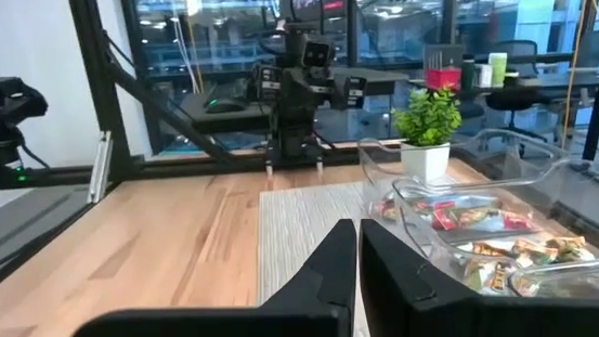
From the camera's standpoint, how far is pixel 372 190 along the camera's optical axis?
624 millimetres

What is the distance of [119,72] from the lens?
67.9cm

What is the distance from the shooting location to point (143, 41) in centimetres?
286.0

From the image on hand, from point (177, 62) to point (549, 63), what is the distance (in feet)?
10.07

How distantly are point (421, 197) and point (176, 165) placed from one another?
21.20 inches

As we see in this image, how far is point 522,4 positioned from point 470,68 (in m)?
1.37

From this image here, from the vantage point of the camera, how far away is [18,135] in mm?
771

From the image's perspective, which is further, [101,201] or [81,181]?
[81,181]

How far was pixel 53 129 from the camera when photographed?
2012 mm

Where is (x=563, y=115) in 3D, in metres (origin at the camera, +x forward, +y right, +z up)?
(2.888, 2.298, 0.462)

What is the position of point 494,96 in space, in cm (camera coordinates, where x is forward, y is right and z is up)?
(256.7, 148.0, 54.3)

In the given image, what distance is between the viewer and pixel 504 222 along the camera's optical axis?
1.507ft

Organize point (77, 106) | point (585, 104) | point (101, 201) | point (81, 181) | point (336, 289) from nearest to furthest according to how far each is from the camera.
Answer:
point (336, 289)
point (101, 201)
point (81, 181)
point (77, 106)
point (585, 104)

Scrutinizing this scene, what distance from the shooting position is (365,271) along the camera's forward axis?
8.5 cm

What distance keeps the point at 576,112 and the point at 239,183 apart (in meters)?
3.25

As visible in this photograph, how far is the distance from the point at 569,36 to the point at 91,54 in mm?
3794

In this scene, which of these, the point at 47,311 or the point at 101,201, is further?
the point at 101,201

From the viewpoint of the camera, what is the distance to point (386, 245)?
82 millimetres

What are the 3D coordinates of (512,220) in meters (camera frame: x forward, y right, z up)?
(0.466, 0.296, -0.072)

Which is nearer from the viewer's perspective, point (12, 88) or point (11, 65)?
point (12, 88)

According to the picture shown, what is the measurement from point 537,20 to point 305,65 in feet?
11.12

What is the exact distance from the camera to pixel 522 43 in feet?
9.87

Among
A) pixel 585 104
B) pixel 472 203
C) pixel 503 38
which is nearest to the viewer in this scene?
pixel 472 203
